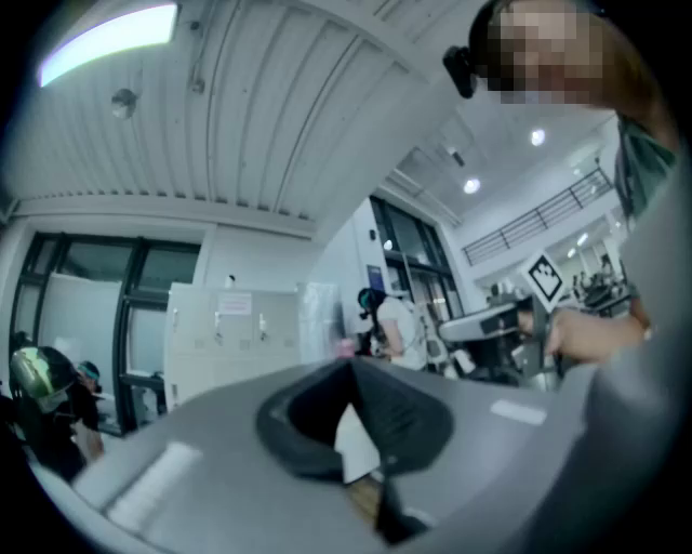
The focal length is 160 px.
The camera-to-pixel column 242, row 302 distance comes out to 98 cm.
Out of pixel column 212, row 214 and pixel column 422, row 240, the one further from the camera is pixel column 422, row 240.
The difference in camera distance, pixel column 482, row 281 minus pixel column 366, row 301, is 359 cm.
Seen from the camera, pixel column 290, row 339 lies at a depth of 106 cm.
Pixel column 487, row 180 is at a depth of 400 cm.
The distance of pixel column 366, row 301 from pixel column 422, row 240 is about 421 cm.
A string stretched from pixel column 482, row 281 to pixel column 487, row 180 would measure 355 cm.
